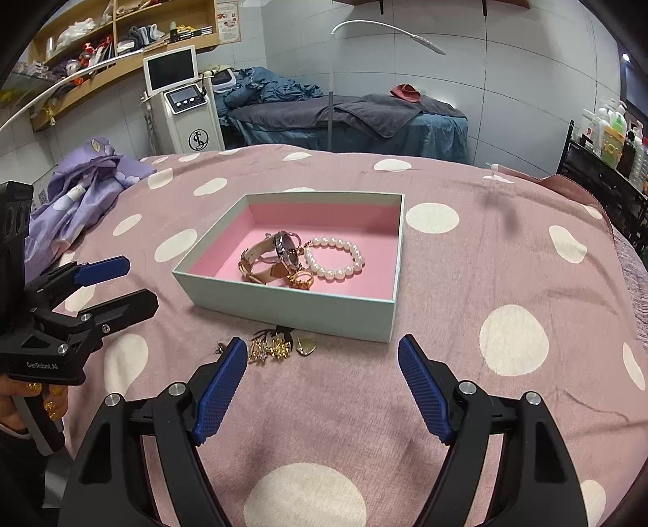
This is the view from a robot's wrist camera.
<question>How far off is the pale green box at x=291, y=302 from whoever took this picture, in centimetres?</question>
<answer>17 cm.</answer>
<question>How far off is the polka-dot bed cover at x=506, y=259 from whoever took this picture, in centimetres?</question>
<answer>21 cm.</answer>
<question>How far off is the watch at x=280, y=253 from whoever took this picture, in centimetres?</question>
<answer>23 cm.</answer>
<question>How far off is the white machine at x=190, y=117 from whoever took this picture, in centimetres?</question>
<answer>108 cm.</answer>
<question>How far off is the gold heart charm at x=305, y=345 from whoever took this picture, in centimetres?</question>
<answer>19 cm.</answer>
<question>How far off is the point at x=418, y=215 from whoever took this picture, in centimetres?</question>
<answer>29 cm.</answer>
